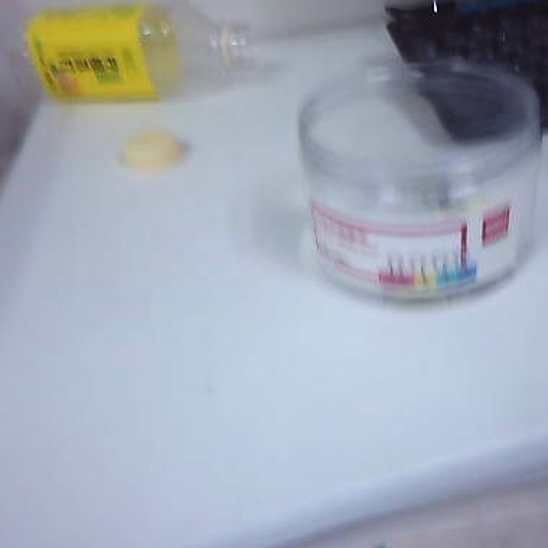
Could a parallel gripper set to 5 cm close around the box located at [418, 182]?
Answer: no
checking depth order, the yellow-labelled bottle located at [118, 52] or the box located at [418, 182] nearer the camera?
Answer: box
